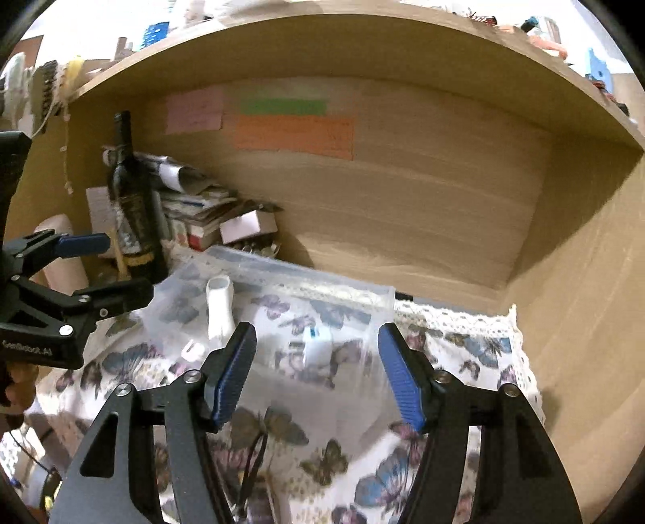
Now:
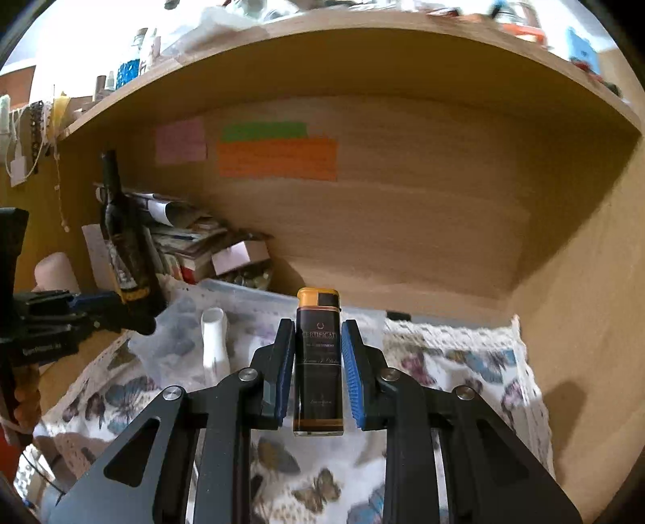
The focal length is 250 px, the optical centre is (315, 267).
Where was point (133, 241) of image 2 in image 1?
[141, 205]
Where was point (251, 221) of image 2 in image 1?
[261, 193]
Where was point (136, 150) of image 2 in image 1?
[147, 117]
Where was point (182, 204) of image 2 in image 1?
[193, 171]
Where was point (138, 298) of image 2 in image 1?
[141, 264]
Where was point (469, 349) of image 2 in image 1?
[468, 333]
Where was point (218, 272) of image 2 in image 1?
[225, 241]
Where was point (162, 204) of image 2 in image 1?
[175, 169]
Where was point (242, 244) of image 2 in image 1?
[253, 213]
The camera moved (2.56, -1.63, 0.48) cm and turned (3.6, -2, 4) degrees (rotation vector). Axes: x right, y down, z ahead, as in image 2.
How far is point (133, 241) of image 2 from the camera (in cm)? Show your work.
Match in image 1: (141, 205)
Lens distortion: too large to triangulate
Depth ≈ 30.7 cm
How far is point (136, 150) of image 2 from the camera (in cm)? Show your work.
Match in image 1: (147, 117)
Lens distortion: too large to triangulate
Depth ≈ 41.9 cm
